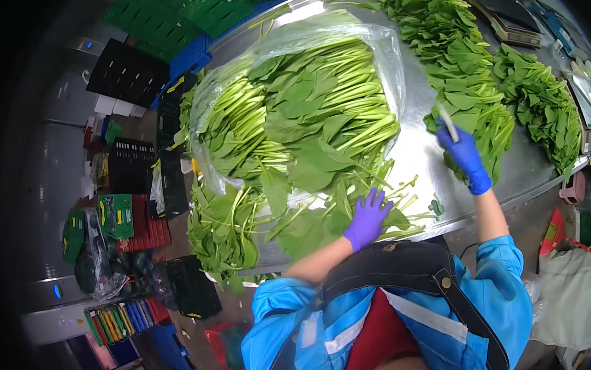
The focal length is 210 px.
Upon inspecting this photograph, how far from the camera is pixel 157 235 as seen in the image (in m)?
1.85

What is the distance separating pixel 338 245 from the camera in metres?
0.42

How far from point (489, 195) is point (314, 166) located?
0.39m

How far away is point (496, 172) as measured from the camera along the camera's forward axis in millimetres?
347

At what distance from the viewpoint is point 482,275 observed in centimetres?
20.2

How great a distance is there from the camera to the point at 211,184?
71.8 cm

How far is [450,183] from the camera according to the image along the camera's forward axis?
44.6 centimetres

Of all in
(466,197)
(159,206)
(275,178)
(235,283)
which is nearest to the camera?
(466,197)

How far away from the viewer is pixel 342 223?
507 mm

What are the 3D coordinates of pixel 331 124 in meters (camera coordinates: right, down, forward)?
(0.083, -0.143, 0.470)

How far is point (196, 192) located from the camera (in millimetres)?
996

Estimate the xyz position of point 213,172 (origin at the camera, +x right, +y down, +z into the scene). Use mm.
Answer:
(-290, -47, 699)

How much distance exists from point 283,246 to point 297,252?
0.05 meters

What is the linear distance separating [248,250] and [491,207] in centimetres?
68.1

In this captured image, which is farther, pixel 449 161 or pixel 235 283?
pixel 235 283

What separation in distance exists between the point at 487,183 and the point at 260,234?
0.65 meters

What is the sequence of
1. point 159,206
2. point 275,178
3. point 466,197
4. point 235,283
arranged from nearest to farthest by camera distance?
1. point 466,197
2. point 275,178
3. point 235,283
4. point 159,206

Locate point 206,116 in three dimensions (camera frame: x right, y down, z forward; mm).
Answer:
(-257, -197, 533)

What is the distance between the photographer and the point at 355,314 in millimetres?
191

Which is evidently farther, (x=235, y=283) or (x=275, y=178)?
(x=235, y=283)

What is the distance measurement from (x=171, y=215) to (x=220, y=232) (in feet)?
5.37

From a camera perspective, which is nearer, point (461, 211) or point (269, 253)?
point (461, 211)

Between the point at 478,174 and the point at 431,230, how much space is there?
22.6cm
